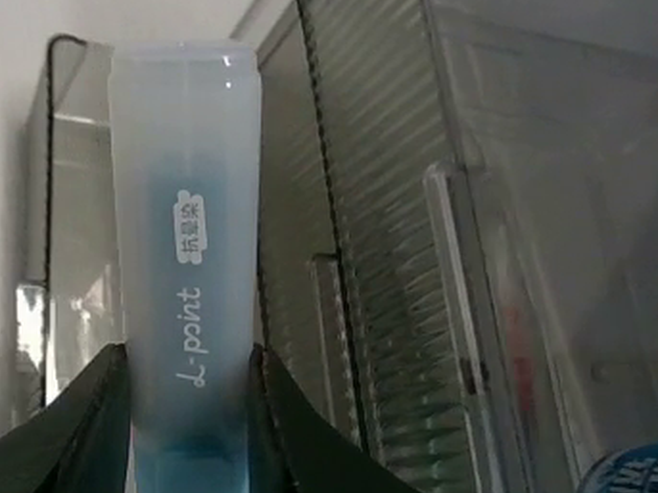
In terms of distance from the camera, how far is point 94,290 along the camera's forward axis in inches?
10.75

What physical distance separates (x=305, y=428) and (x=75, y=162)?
0.216 m

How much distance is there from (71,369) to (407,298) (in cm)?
14.3

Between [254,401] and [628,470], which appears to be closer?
[254,401]

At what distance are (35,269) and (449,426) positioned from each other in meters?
0.142

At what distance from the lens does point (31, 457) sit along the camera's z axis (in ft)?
0.280

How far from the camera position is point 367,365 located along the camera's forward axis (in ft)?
0.612

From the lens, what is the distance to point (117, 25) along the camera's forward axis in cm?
31.8

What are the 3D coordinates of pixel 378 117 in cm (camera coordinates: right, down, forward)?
(1.2, -3.1, 18.9)

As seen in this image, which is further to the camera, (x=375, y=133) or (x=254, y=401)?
(x=375, y=133)

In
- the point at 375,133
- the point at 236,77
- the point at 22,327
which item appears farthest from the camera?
the point at 22,327

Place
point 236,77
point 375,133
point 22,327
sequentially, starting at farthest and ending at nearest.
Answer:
point 22,327 → point 375,133 → point 236,77

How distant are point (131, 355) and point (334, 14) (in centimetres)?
12.0

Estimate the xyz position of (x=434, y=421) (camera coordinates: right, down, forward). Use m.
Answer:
(0.022, 0.037, 0.163)

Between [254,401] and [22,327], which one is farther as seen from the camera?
[22,327]

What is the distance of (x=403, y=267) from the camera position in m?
0.175

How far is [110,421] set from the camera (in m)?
0.110

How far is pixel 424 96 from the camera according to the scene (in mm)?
175

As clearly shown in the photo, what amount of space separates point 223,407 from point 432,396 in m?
0.050

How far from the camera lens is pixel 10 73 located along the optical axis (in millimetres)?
286

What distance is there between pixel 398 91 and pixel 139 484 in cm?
10.7

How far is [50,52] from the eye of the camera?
0.240m

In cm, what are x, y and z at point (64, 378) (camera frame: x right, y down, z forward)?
(-9.4, 4.7, 25.7)
